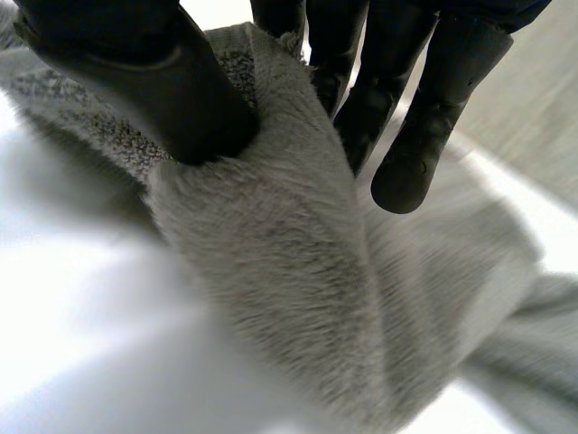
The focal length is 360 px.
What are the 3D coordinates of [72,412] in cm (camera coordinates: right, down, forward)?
(-14.6, 13.6, 24.1)

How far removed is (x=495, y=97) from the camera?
63.6 centimetres

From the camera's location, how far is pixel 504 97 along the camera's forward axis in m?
0.626

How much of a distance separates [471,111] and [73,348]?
712mm

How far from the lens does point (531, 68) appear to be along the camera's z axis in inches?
23.32

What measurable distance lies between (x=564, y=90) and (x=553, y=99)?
0.058ft

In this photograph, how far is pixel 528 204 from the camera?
0.522 metres

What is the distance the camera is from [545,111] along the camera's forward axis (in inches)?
23.18

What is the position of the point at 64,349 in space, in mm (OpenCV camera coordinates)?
(-164, 100, 261)

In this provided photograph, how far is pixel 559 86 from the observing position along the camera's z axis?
57.1 centimetres

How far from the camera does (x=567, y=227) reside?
1.688 ft

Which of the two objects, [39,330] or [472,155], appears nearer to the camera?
[39,330]

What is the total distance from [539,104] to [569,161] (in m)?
0.106

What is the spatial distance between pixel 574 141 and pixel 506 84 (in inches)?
5.73

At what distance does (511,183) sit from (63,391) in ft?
2.091

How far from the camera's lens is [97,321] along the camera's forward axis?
27.8cm

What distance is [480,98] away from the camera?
2.140 feet

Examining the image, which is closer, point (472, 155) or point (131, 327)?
point (131, 327)

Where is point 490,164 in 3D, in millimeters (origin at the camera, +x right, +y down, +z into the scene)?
(359, -87, 618)

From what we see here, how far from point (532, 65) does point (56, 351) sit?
756 millimetres
